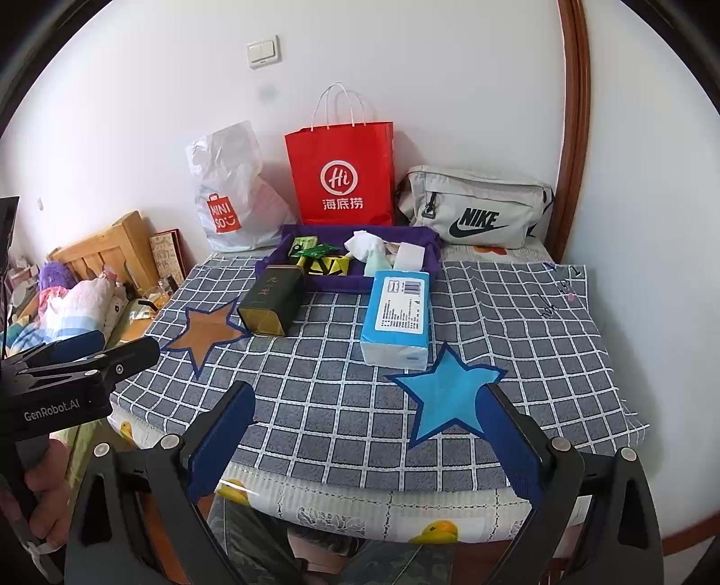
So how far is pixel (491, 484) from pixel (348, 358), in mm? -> approx. 265 mm
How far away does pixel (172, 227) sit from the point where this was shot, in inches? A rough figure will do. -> approx. 33 in
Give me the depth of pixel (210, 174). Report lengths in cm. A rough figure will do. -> approx. 50 cm
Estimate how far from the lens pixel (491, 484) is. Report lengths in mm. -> approx. 248 mm
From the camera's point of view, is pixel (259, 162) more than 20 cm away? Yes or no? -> yes
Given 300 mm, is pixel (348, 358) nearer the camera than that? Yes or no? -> no
